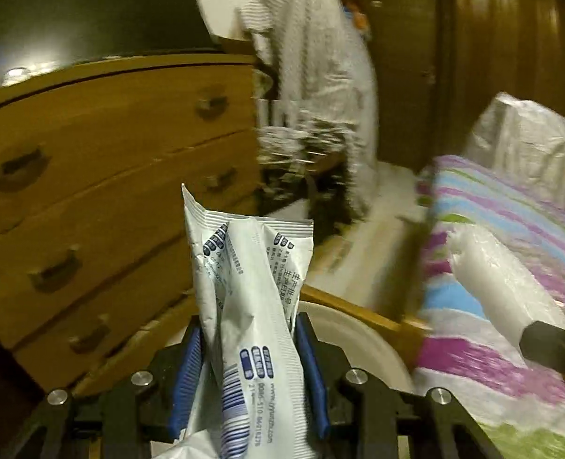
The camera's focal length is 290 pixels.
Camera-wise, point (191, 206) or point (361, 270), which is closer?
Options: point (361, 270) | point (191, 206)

point (191, 206)

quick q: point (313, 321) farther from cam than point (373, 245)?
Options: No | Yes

No

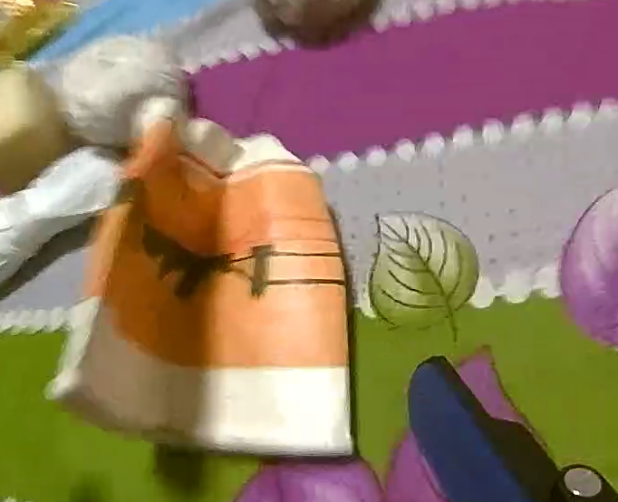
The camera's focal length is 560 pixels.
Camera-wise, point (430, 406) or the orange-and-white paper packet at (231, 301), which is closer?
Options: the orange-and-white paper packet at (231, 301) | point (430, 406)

point (430, 406)

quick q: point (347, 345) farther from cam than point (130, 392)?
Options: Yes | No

Yes

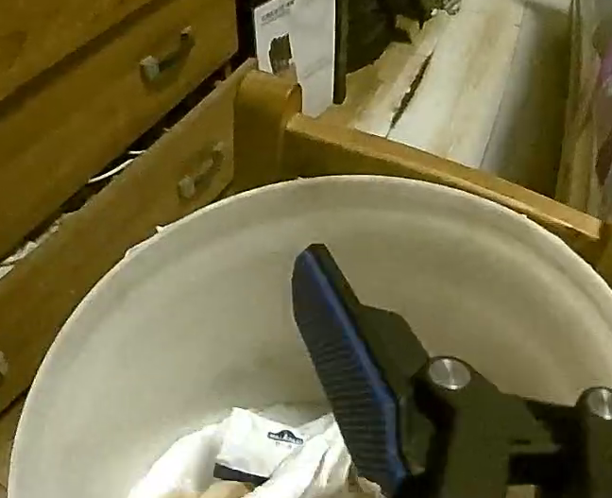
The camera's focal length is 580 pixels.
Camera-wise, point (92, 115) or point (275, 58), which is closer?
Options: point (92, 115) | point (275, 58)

point (92, 115)

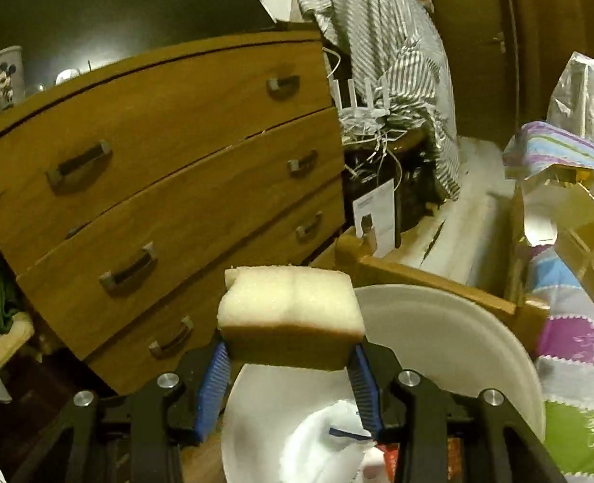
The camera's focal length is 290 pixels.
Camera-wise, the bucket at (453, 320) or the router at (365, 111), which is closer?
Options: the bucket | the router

the bucket

